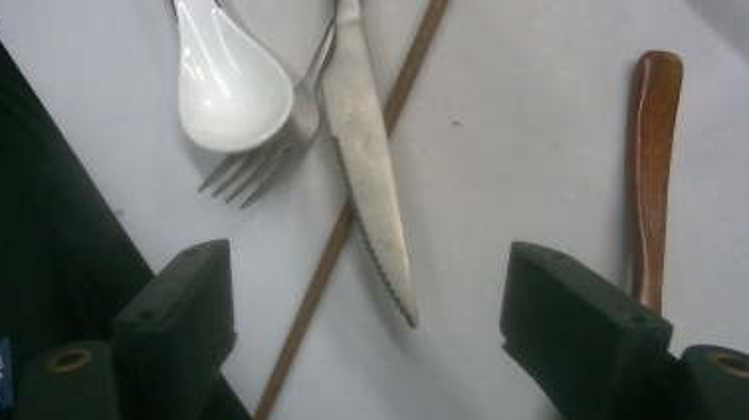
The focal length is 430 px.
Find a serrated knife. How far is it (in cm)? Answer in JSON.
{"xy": [351, 94], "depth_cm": 15.7}
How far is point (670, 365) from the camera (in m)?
0.06
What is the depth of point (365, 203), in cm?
14.8
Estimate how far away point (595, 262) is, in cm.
15.9
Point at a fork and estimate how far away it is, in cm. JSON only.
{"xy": [268, 161], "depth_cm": 16.1}
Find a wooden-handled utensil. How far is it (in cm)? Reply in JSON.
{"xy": [656, 82], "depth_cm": 16.5}
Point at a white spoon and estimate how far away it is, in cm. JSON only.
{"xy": [234, 90], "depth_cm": 16.1}
